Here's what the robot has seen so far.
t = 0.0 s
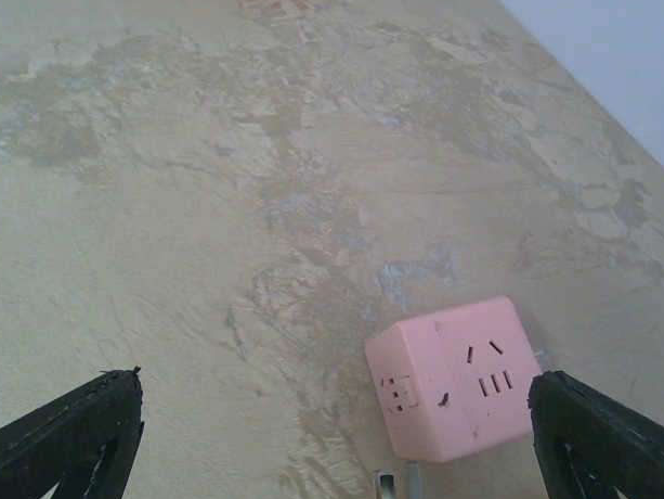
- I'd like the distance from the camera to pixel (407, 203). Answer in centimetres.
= 28.1
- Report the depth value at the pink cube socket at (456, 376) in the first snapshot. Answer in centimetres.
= 17.9
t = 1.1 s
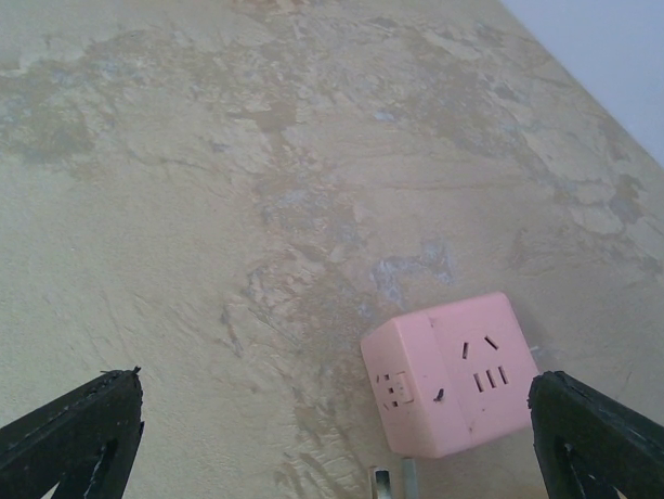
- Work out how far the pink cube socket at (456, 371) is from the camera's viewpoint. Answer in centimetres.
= 17.9
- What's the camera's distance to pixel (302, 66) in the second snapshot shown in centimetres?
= 30.8
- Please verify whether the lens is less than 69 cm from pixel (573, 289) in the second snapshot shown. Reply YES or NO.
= YES
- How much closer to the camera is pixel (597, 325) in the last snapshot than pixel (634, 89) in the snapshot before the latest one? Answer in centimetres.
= 6.5
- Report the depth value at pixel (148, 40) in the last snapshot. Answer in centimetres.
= 28.9
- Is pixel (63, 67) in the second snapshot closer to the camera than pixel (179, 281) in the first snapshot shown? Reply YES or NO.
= NO
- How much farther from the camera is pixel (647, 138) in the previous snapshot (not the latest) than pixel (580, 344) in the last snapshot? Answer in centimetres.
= 8.2
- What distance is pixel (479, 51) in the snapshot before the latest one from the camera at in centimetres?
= 35.7
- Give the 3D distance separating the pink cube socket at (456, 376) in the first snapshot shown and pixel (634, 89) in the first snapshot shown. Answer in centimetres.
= 30.9
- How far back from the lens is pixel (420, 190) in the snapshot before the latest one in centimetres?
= 28.8
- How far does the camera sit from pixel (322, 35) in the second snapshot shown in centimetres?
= 32.4
